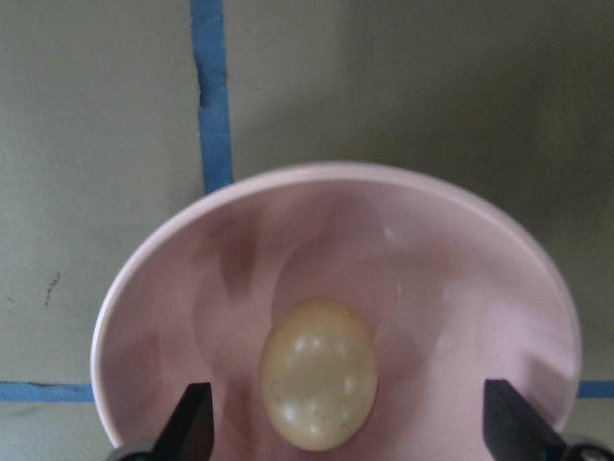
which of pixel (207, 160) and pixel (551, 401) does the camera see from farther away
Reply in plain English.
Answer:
Pixel (207, 160), by depth.
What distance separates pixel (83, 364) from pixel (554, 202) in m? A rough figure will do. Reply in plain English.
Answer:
They're about 0.20 meters apart.
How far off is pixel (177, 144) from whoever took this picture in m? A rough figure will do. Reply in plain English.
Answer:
0.15 meters, roughly.
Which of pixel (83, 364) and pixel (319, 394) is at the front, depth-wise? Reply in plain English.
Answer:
Going with pixel (319, 394).
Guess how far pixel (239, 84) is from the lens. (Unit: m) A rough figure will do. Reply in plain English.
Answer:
Around 0.14 meters.
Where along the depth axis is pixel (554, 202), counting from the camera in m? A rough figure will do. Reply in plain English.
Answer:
Looks like 0.16 meters.
